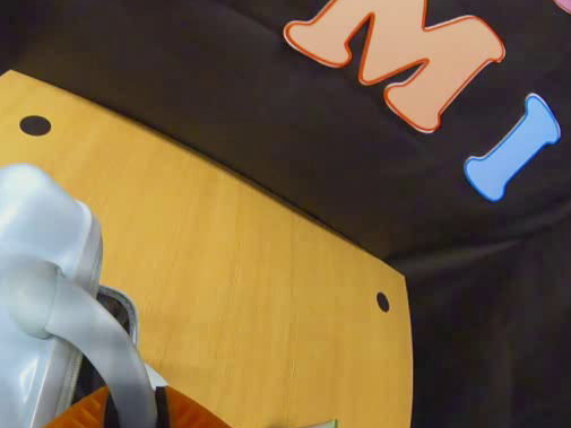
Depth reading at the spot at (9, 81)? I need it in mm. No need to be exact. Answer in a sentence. I'd estimate 495mm.
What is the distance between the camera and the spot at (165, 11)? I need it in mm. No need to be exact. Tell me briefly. 446mm, roughly.
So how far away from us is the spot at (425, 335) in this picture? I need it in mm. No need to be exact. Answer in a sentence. It's 929mm away.
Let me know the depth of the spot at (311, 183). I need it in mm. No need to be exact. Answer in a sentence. It's 731mm away.
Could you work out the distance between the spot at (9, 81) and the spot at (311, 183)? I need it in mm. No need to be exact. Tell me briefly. Roughly 634mm.
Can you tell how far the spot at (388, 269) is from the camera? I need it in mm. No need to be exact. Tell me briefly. 944mm, roughly.
